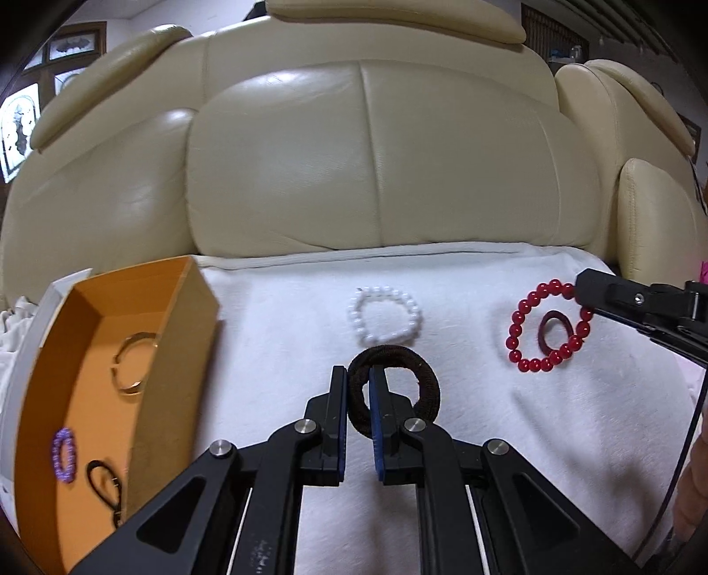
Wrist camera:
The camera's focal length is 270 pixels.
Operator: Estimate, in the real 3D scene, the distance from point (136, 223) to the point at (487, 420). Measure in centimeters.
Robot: approximately 44.7cm
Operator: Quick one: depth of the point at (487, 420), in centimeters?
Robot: approximately 15.9cm
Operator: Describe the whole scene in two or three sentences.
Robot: A black gripper holds a thick dark ring-shaped band above a white cloth spread over a cream sofa. A white beaded bracelet lies on the cloth, and an open orange box on the left holds a few more bands and bracelets. On the right, another black gripper is by a red beaded bracelet and a dark red band, with part of a hand at the edge of the view.
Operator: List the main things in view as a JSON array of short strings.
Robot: ["cream sofa", "white cloth", "orange box", "white beaded bracelet", "red beaded bracelet", "dark red ring-shaped band", "thick dark ring-shaped band", "purple bracelet", "gold-coloured bangle", "black band", "black gripper jaws", "second black gripper", "part of a hand", "window"]
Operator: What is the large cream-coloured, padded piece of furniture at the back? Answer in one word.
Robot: Sofa
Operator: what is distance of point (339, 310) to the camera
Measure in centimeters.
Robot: approximately 23.5cm
